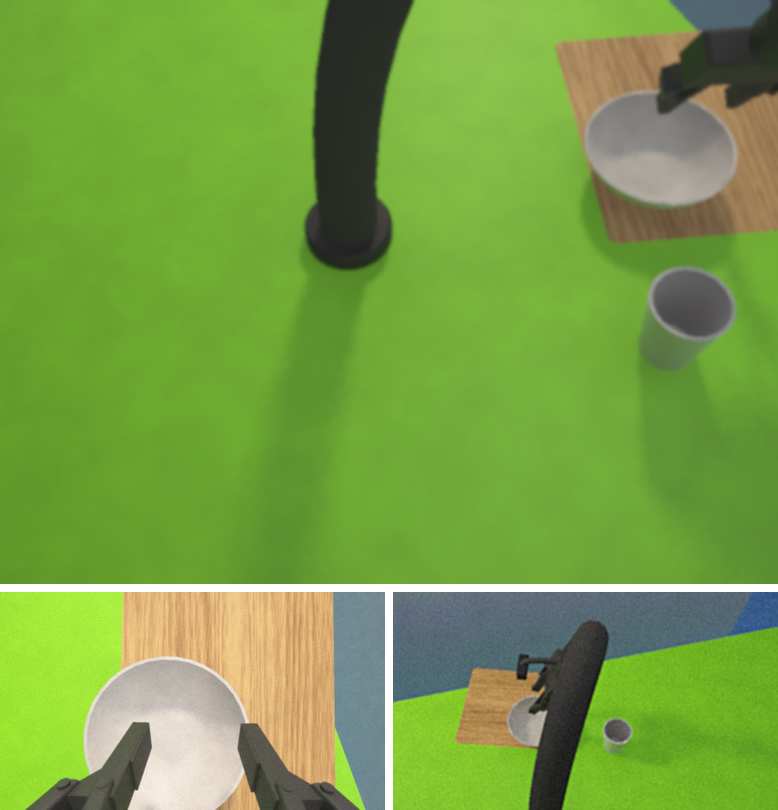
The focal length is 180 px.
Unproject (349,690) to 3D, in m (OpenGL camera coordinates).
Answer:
(0.494, 0.034, -0.575)

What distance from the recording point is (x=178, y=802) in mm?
182

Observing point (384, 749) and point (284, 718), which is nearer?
point (284, 718)

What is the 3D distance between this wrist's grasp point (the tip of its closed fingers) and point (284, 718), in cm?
13.9

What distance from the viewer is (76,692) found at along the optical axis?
0.22 meters

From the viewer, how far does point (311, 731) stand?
0.690 feet

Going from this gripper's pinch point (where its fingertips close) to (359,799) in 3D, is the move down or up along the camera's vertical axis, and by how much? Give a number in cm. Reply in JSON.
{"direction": "down", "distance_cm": 8.8}

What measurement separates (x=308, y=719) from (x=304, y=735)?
0.02 meters

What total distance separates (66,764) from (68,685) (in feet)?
0.30

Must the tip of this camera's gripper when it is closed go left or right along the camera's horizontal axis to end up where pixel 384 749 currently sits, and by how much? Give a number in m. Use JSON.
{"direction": "right", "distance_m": 0.550}

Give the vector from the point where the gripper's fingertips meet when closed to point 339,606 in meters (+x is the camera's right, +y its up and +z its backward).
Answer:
(0.413, 0.289, -0.396)

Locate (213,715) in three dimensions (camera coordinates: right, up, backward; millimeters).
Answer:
(24, -16, -201)

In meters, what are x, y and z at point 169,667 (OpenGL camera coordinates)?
(-0.023, 0.033, -0.182)

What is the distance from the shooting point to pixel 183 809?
0.577 ft

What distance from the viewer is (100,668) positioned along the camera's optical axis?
218 mm

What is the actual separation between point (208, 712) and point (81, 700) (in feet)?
0.49

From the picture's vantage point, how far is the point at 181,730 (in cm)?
20.9

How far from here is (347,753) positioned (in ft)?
2.21

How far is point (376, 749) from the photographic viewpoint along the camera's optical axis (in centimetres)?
55.1

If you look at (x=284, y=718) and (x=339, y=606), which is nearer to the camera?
(x=284, y=718)

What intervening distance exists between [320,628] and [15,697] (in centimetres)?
37.0

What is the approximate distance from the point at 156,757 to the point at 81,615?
191 mm

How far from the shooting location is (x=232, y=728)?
186 mm

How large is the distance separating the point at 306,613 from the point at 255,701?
0.12 meters

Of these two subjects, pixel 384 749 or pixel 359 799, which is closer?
pixel 359 799
